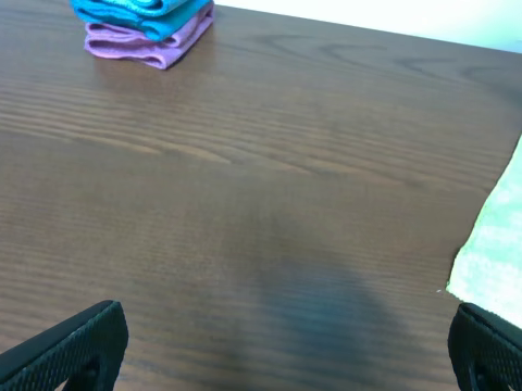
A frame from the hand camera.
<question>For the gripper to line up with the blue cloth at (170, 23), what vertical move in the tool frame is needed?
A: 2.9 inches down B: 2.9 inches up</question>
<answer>B</answer>
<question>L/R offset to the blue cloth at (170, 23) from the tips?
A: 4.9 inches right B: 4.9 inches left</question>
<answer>B</answer>
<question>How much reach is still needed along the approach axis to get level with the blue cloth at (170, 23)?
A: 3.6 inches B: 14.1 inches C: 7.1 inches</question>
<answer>B</answer>
